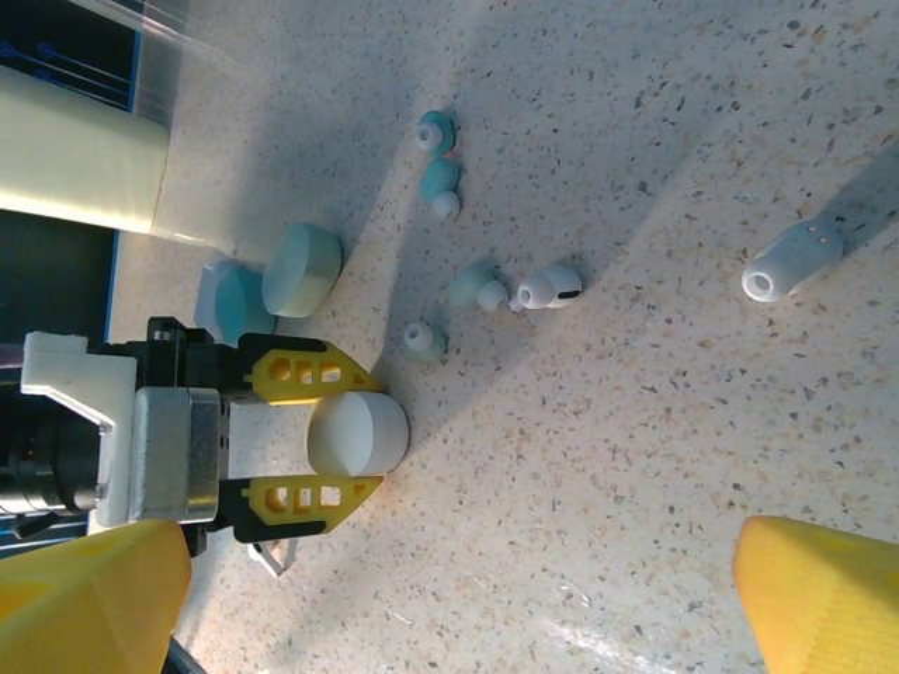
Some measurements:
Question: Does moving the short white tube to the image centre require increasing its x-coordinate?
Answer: No.

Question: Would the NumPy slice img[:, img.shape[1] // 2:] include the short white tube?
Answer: Yes.

